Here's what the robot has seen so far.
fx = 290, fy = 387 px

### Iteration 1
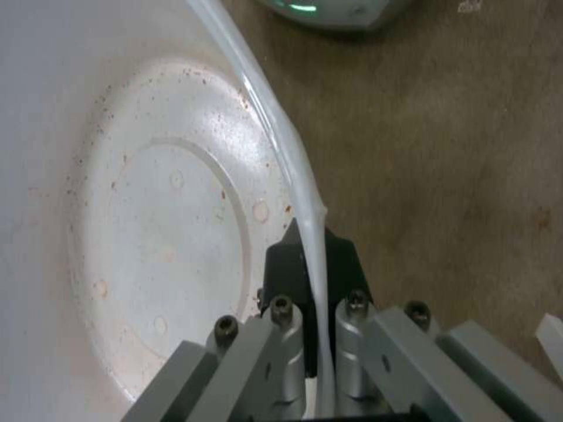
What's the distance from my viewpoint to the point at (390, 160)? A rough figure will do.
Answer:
approximately 693 mm
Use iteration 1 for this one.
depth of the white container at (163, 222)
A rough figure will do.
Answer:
approximately 193 mm
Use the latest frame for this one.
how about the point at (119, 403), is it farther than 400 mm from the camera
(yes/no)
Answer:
no

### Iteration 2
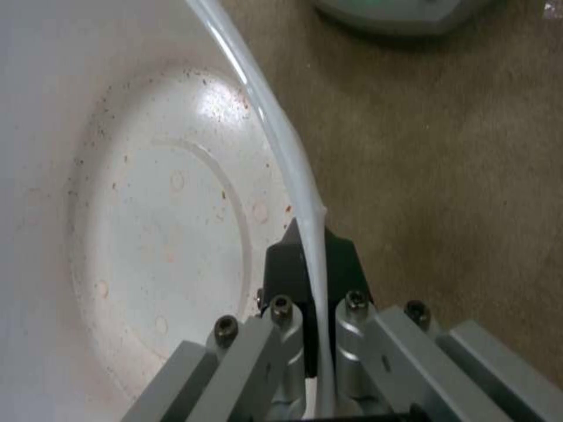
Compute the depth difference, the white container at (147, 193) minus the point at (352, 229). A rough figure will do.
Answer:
approximately -472 mm
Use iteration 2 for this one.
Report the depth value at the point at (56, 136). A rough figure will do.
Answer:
approximately 188 mm
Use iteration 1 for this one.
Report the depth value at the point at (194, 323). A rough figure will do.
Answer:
approximately 192 mm
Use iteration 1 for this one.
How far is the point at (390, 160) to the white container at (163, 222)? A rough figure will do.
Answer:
approximately 616 mm
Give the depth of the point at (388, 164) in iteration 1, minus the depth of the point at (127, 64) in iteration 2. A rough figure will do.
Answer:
518 mm
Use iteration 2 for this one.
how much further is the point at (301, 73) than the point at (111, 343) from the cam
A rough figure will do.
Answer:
approximately 468 mm
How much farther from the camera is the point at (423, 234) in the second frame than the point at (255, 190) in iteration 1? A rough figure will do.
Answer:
437 mm
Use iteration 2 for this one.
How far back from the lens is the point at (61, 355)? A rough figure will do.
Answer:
approximately 196 mm
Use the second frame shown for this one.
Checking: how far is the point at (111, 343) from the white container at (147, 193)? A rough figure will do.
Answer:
approximately 88 mm
